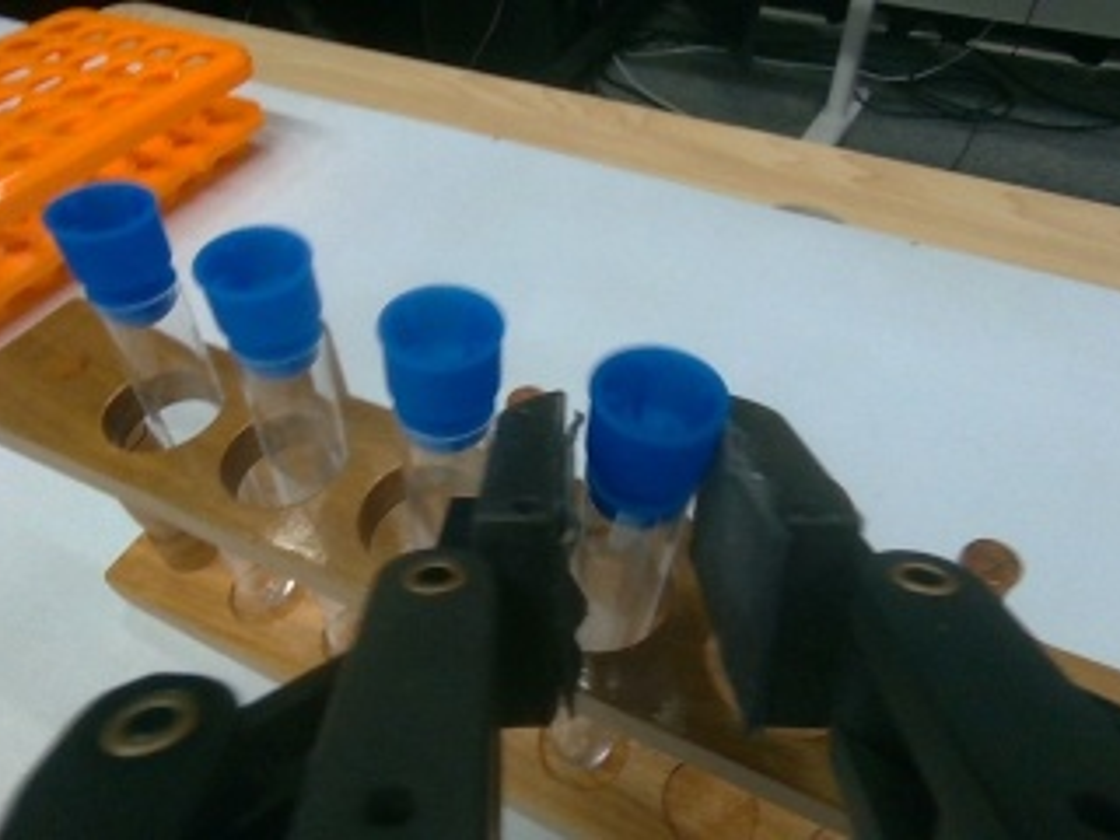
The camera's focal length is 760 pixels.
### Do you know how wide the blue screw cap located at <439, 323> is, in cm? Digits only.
1.4

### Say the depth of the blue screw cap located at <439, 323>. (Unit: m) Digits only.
0.100

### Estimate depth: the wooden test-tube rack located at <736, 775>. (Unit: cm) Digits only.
9.7

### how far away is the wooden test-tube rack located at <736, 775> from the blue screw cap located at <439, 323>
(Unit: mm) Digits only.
70

